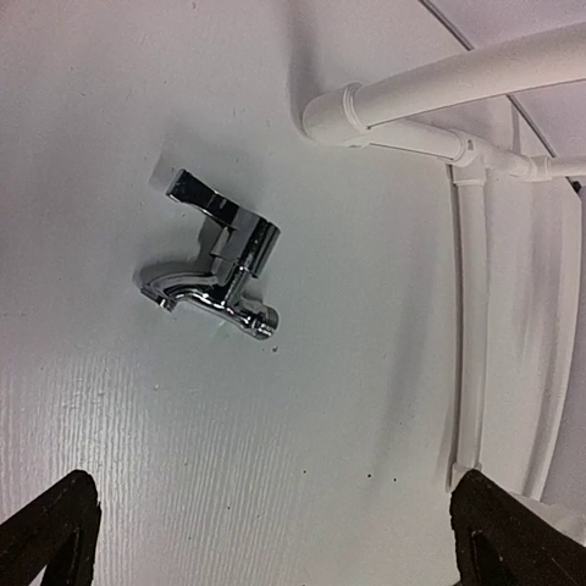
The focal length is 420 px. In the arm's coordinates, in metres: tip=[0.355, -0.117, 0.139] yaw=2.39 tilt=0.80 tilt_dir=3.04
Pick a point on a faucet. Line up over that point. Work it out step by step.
Faucet: at (244, 244)
Going straight down, the gripper lands at: (115, 388)
Offset right in the image ≈ 0.061 m
Offset up in the image ≈ 0.074 m
Image right, in the arm's axes = (cos(yaw), sin(yaw)) = (cos(2.39), sin(2.39)) = (-0.731, 0.683)
Image up, in the arm's axes = (-sin(yaw), cos(yaw)) = (-0.683, -0.731)
Move = offset right × image right + offset up × image up = 0.061 × (-0.731, 0.683) + 0.074 × (-0.683, -0.731) = (-0.095, -0.012) m
Target = tip + move = (0.355, -0.117) + (-0.095, -0.012) = (0.260, -0.129) m
Length of the move = √((-0.095)² + (-0.012)²) = 0.096 m
Lined up before moving (within 0.02 m)? 0.096 ≥ 0.02, so no
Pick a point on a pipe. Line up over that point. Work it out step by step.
Pipe: at (567, 61)
Going straight down, the gripper lands at: (115, 388)
Offset right in the image ≈ 0.110 m
Offset up in the image ≈ 0.143 m
Image right, in the arm's axes = (cos(yaw), sin(yaw)) = (cos(2.39), sin(2.39)) = (-0.731, 0.683)
Image up, in the arm's axes = (-sin(yaw), cos(yaw)) = (-0.683, -0.731)
Move = offset right × image right + offset up × image up = 0.110 × (-0.731, 0.683) + 0.143 × (-0.683, -0.731) = (-0.178, -0.029) m
Target = tip + move = (0.355, -0.117) + (-0.178, -0.029) = (0.177, -0.146) m
Length of the move = √((-0.178)² + (-0.029)²) = 0.180 m
Lined up before moving (within 0.02 m)? 0.180 ≥ 0.02, so no
